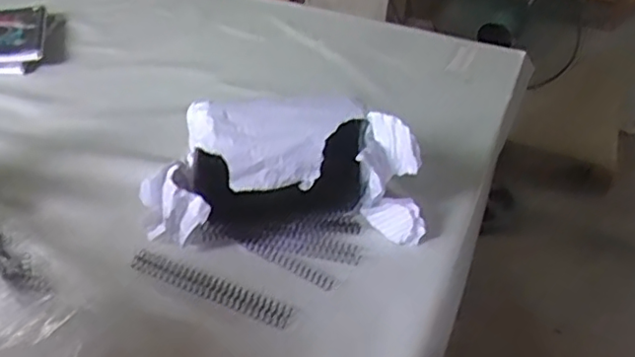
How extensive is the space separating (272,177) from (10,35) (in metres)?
0.580

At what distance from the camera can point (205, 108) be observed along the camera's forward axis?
0.619 meters

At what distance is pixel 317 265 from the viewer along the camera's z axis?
24.10 inches

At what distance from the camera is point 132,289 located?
1.852 ft

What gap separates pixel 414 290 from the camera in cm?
62.5

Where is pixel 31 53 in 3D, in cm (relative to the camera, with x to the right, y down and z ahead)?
(-40.6, -17.7, 89.8)

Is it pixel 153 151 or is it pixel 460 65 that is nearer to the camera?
pixel 153 151

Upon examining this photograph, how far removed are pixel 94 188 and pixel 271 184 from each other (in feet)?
0.664

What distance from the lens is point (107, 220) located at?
0.636 m

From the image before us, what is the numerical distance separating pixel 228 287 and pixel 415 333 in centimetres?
17.9

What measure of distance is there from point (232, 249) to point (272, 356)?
0.135 metres

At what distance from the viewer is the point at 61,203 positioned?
2.140 ft

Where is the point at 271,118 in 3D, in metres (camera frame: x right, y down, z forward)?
(-0.045, -0.058, 0.618)

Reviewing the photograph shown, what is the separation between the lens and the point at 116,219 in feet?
2.081

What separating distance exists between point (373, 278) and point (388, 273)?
1.8cm

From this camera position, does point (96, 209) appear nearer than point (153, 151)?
Yes

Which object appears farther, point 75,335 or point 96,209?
point 96,209

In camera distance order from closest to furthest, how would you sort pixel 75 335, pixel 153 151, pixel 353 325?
pixel 75 335
pixel 353 325
pixel 153 151

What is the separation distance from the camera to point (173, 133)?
75.8cm

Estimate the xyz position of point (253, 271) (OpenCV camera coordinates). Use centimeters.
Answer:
(-6.0, 8.7, 59.4)

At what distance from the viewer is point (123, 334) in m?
0.523

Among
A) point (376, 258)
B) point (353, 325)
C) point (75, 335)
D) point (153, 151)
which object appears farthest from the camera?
point (153, 151)

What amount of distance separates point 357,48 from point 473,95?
0.214m
